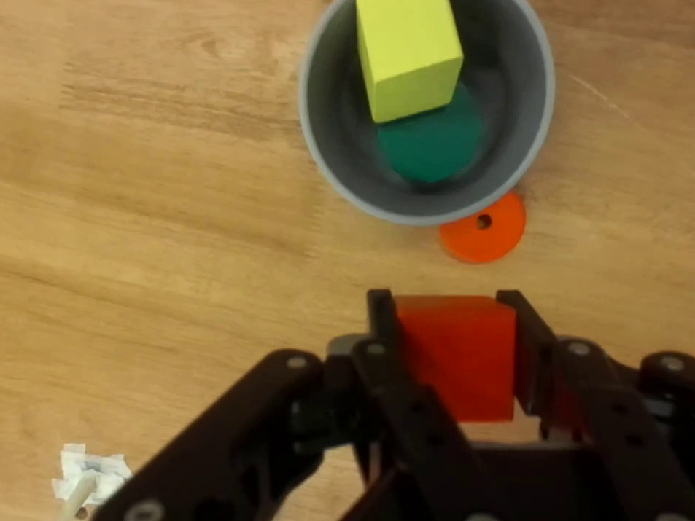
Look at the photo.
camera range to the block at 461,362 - 14cm
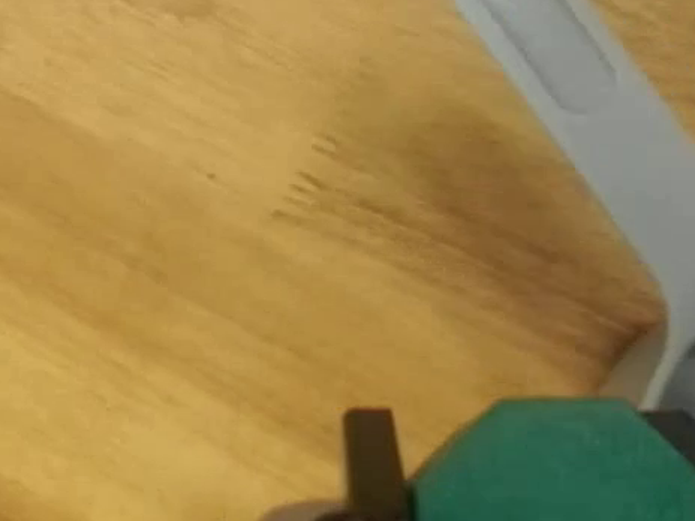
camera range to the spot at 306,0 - 25cm
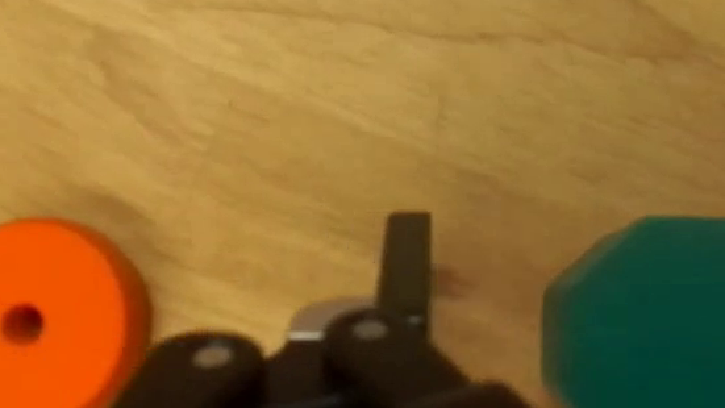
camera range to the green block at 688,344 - 13cm
